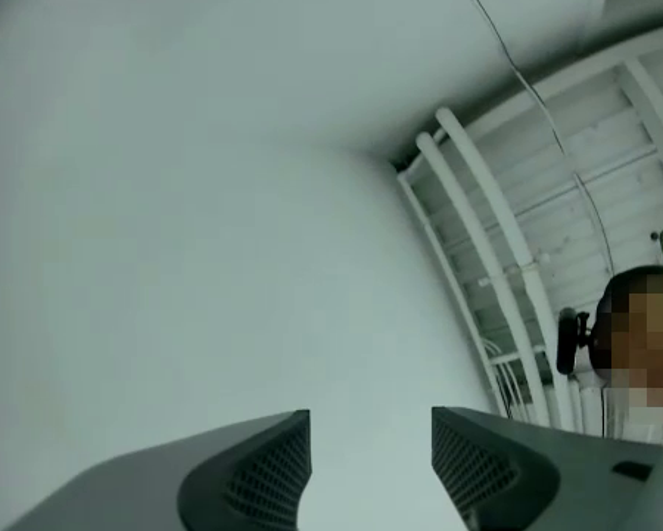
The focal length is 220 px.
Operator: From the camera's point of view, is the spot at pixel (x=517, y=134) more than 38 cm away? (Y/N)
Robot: Y
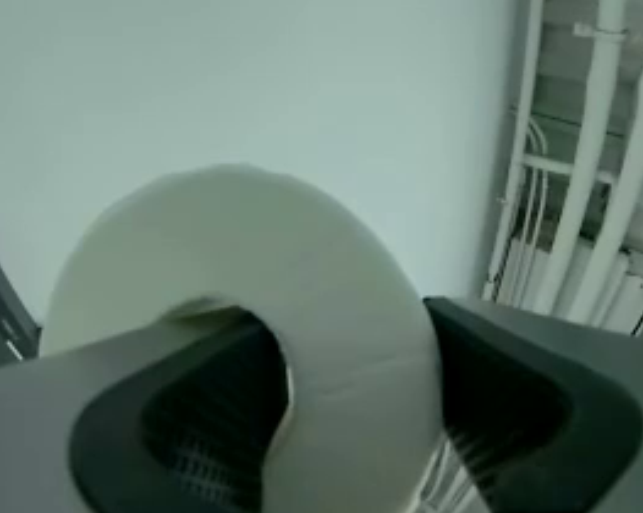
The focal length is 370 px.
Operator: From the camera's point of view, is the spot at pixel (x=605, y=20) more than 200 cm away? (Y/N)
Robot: N
